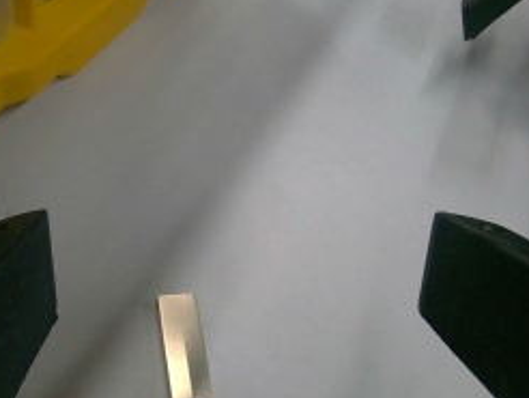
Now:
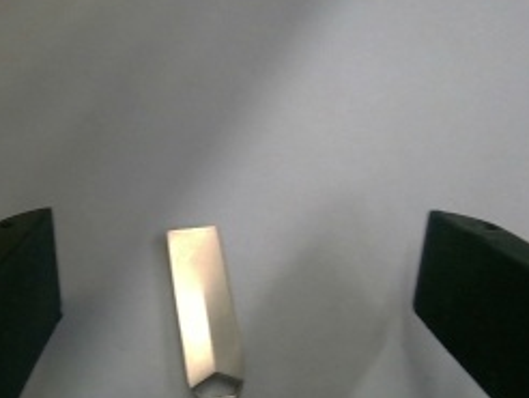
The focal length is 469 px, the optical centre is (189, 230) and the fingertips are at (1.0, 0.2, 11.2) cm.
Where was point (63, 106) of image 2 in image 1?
[78, 197]
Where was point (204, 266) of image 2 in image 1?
[184, 322]
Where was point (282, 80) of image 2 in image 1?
[242, 185]
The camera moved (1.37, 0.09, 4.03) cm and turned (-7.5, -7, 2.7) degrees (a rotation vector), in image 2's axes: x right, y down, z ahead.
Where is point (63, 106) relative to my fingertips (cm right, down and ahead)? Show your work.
Match in image 1: (78, 197)
Lens distortion: small
Corrected for the turn = (78, 197) rotated by (7.5, 7, -2.7) degrees = (133, 140)
Shift in x = 133 - 63 = 70 px
Pixels from centre = 133 - 189 = -56 px
Depth = (focal length × move right - pixels from centre × move ahead) / shift = (469 × 1.37 - (-56) × 4.03) / 70 = (642.53 - (-225.68)) / 70 = 868.21 / 70 = 12.4 cm
Right of the camera = (x - centre x) × depth / focal length = (63 - 189) × 12.4 / 469 = -3.3 cm
Down from the camera = (y - centre y) × depth / focal length = (106 - 230) × 12.4 / 469 = -3.3 cm
Offset = (right, down, depth) - fingertips = (-3.3, -3.3, 12.4) - (1.0, 0.2, 11.2) = (-4.3, -3.5, 1.2) cm
Between the fingers? no
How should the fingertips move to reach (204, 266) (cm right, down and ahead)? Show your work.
Match in image 1: (184, 322)
Lens distortion: small
Corrected for the turn = (184, 322) rotated by (7.5, 7, -2.7) degrees = (244, 259)
Shift in x = 244 - 204 = 40 px
Pixels from centre = 244 - 189 = 55 px
Depth = (focal length × move right - pixels from centre × move ahead) / shift = (469 × 1.37 - 55 × 4.03) / 40 = (642.53 - 221.65) / 40 = 420.88 / 40 = 10.5 cm
Right of the camera = (x - centre x) × depth / focal length = (204 - 189) × 10.5 / 469 = 0.3 cm
Down from the camera = (y - centre y) × depth / focal length = (266 - 230) × 10.5 / 469 = 0.8 cm
Offset = (right, down, depth) - fingertips = (0.3, 0.8, 10.5) - (1.0, 0.2, 11.2) = (-0.7, 0.6, -0.7) cm
Between the fingers? yes
